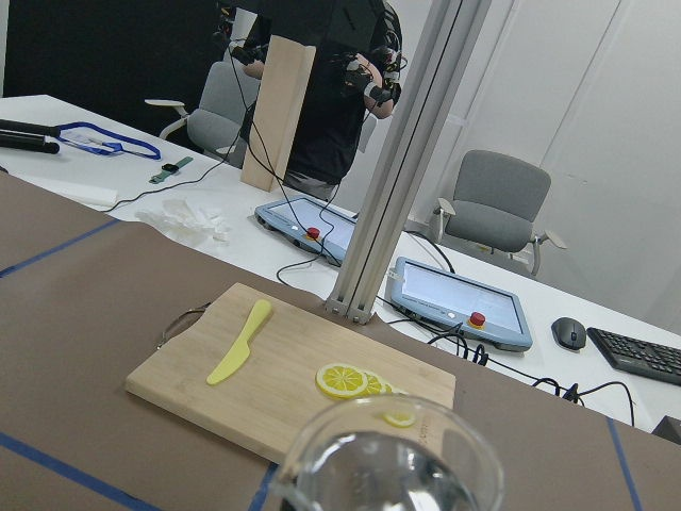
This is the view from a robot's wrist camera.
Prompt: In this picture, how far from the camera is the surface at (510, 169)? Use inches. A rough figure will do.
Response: Maybe 89 in.

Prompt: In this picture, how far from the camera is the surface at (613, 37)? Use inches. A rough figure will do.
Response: Maybe 84 in.

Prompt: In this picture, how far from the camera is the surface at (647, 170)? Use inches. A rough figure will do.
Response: Maybe 90 in.

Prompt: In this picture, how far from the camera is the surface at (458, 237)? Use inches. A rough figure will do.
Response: Maybe 94 in.

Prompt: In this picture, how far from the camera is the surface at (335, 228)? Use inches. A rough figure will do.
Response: Maybe 47 in.

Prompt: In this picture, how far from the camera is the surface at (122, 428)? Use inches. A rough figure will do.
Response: Maybe 18 in.

